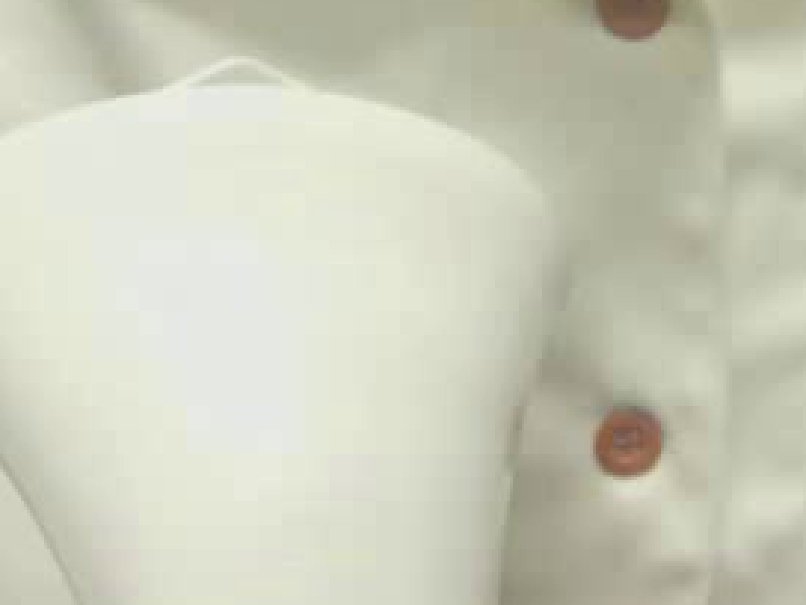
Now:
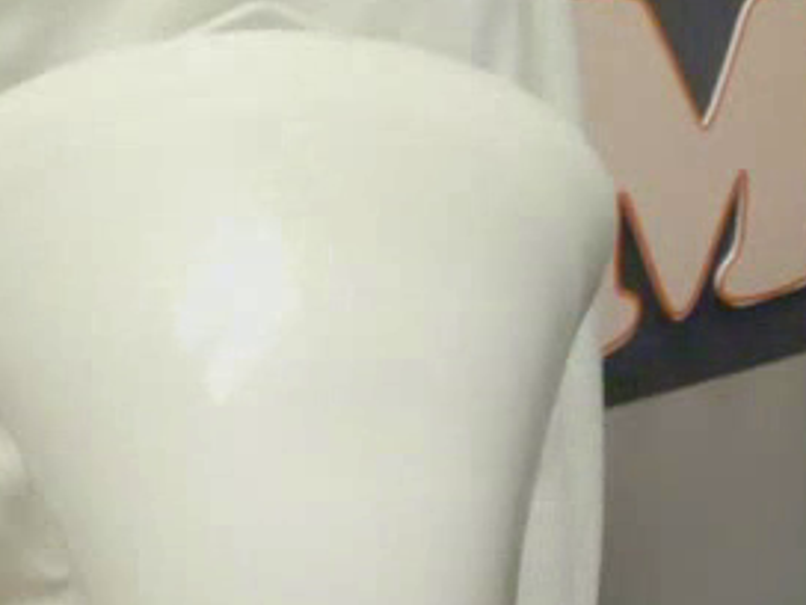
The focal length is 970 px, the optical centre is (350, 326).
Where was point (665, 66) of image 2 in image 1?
out of view
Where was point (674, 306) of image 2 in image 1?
out of view
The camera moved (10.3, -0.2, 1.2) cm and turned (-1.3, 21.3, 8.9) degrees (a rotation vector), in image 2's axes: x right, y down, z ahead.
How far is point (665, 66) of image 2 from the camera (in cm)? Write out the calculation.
In image 1: out of view, so can't triangulate
Depth by eye ~ 67.6 cm
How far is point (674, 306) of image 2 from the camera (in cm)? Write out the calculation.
In image 1: out of view, so can't triangulate
Depth by eye ~ 74.2 cm
